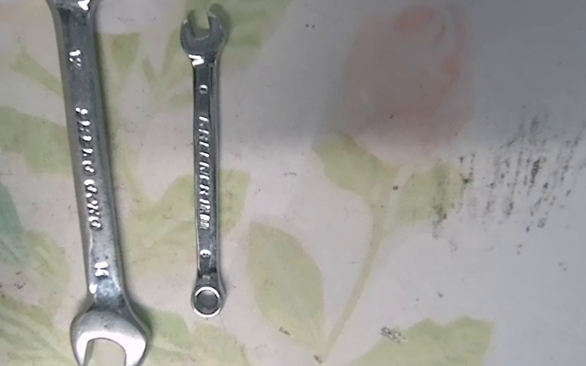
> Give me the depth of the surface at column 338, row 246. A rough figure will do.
Roughly 0.17 metres.
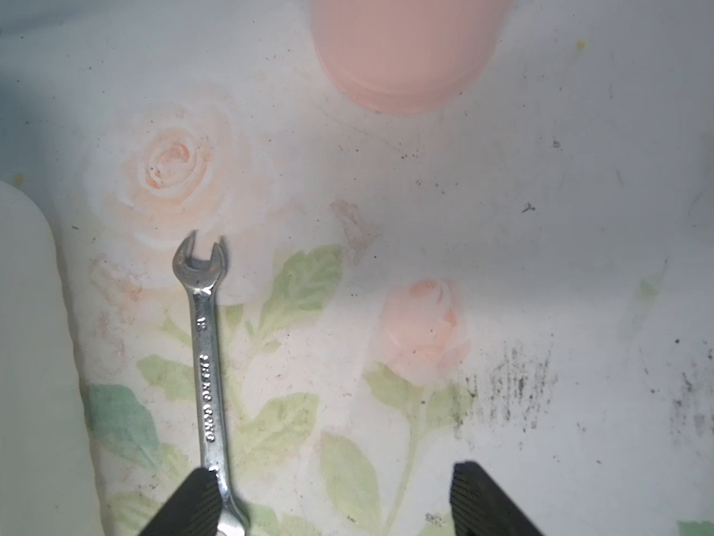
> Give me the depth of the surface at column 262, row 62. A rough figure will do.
Roughly 0.19 metres.
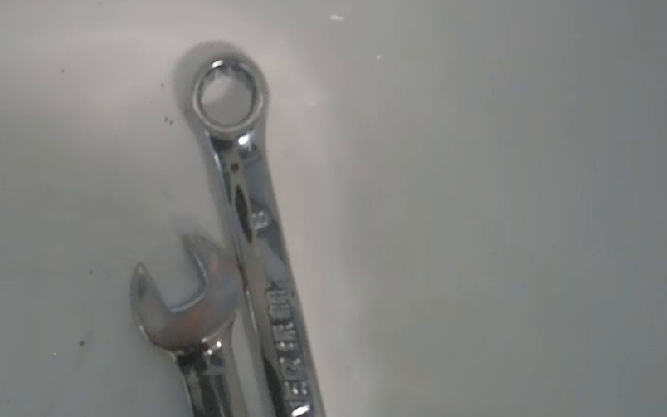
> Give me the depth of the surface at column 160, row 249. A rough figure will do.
Roughly 0.09 metres.
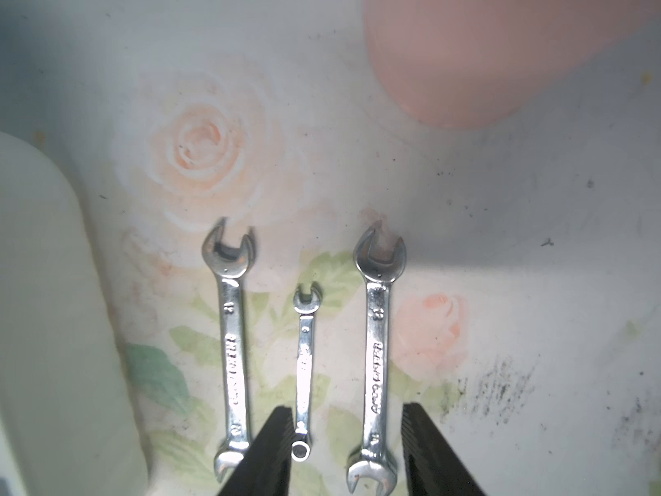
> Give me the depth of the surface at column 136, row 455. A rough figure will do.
Roughly 0.17 metres.
